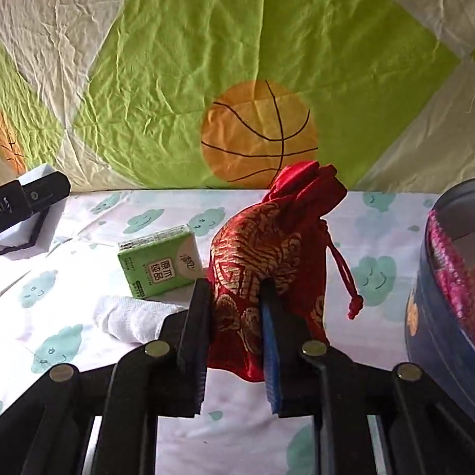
Query: Tell me if the green tissue pack is wider than 5 in. (Y/N)
Result: N
Query: From where the camera stands, is the red pouch or the green tissue pack closer?
Result: the red pouch
Query: How far do you reckon the green tissue pack at (160, 261) is from the red pouch at (277, 238)? Use inches. A rough figure will do.
Result: 6 in
